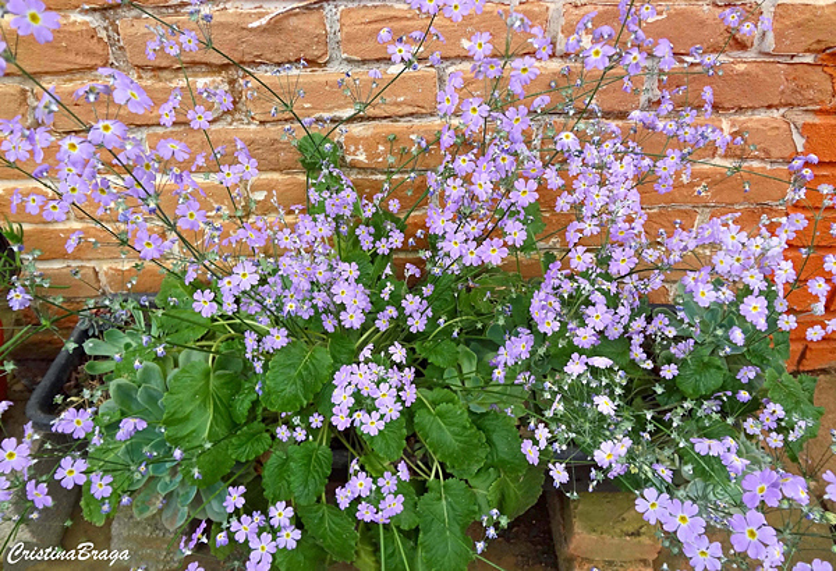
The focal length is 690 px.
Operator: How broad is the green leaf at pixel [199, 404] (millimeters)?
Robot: 65 mm
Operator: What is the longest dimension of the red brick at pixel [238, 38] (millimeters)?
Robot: 210 mm
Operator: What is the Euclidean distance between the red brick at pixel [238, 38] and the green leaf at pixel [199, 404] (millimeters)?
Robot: 379 mm
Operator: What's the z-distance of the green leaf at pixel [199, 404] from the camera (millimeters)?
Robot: 663 mm
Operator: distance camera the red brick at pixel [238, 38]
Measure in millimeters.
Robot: 728 mm
